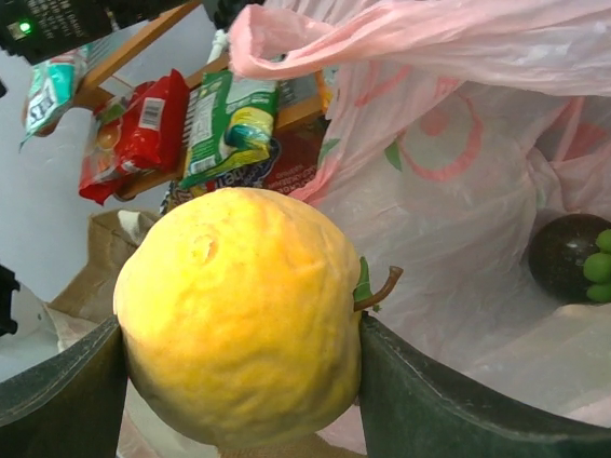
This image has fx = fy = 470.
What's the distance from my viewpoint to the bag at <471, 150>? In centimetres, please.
Maybe 36.3 cm.
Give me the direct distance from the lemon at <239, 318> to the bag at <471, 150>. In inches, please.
Straight line: 12.7 in.
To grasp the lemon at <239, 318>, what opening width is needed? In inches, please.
2.6 in or so.
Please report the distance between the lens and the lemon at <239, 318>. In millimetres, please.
111 mm, roughly.
